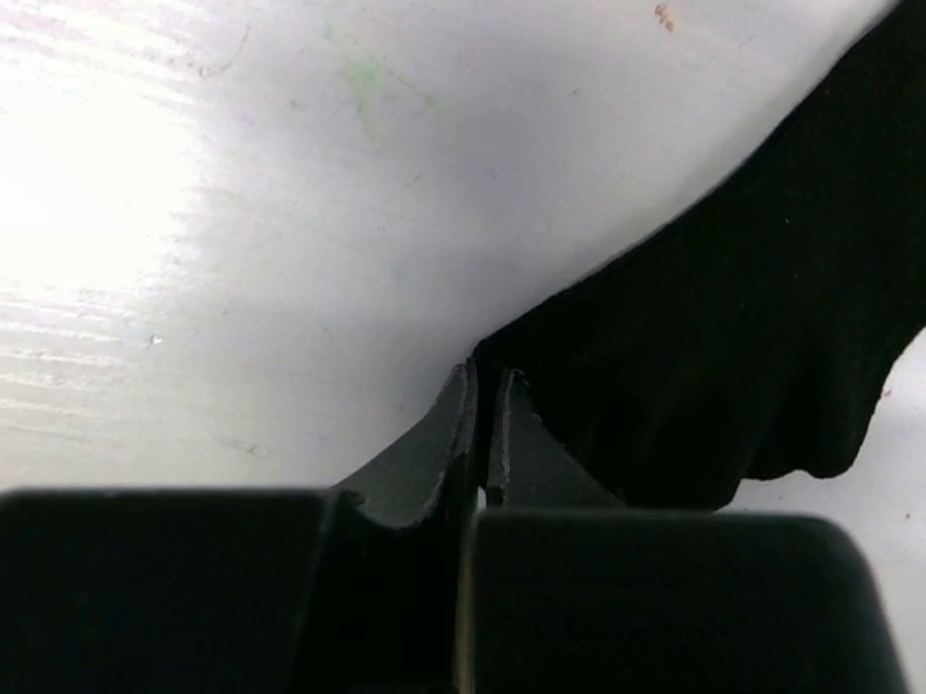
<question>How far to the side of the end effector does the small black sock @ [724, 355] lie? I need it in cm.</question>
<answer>Close to 6.0 cm right.</answer>
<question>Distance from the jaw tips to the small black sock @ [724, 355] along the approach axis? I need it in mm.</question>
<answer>18 mm.</answer>
